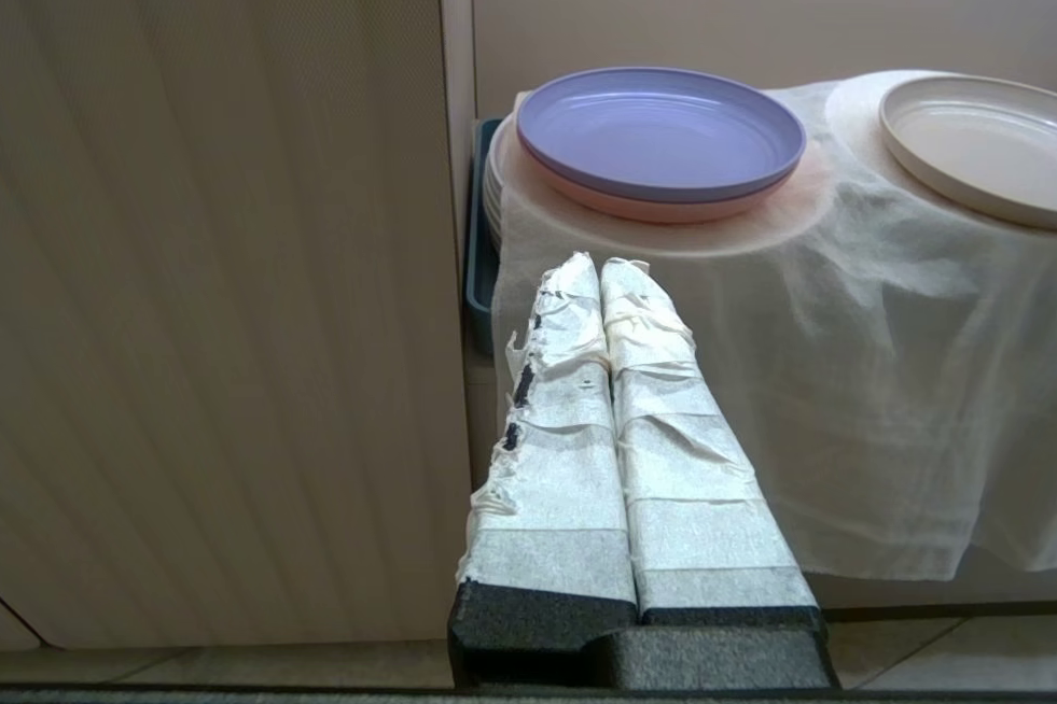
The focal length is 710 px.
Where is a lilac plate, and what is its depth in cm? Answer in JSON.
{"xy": [659, 130], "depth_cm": 53.0}
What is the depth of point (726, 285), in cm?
42.5
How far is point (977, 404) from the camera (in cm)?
46.1
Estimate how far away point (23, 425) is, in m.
0.457
